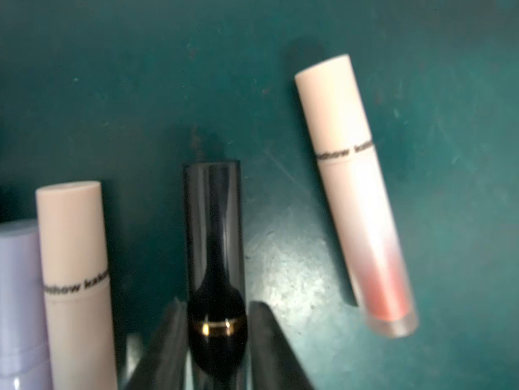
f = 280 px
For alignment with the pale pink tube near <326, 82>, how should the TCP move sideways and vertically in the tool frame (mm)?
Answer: Right 36 millimetres / up 66 millimetres
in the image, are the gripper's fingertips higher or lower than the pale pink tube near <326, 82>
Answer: Lower
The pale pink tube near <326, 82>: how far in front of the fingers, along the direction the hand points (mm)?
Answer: 34 millimetres
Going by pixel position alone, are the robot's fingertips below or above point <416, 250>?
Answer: Below
